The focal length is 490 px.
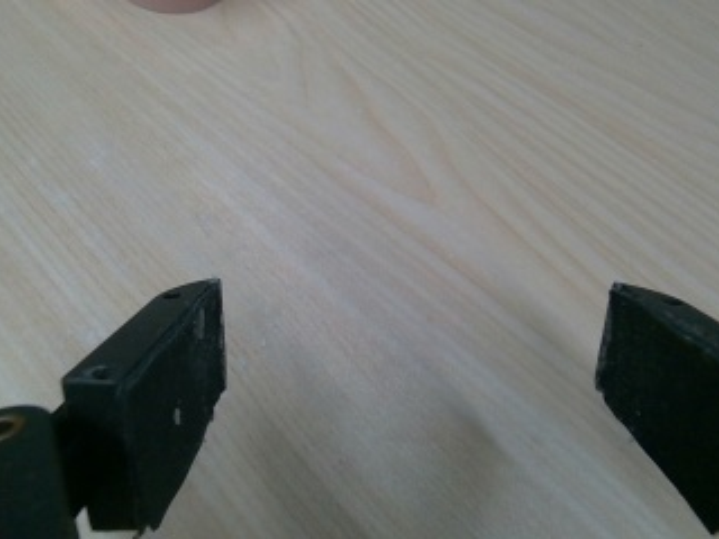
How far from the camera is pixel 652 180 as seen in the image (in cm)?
16.8

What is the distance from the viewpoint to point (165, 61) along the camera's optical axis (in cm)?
16.2

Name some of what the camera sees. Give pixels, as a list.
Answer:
- pink dish (176, 5)

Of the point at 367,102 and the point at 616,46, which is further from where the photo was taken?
the point at 616,46

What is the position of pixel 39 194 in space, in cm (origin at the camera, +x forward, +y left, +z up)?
(13.4, 8.8, 2.1)

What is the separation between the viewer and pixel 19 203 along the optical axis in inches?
5.17

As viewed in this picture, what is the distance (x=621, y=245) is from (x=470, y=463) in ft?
0.282

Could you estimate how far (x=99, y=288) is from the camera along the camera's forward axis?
124 millimetres

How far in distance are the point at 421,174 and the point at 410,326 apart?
0.052 metres

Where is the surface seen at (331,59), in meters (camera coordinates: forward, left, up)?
(0.174, 0.010, 0.075)

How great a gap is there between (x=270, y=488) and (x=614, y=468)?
0.084 m

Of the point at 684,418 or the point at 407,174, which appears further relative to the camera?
the point at 407,174

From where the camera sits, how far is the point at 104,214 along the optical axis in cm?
13.4

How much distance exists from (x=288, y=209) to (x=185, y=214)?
1.13 inches

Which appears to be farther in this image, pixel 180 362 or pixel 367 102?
pixel 367 102

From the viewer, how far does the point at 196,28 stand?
0.565ft

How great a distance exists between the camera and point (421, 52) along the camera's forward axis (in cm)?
18.2

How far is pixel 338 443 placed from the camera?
0.375 ft
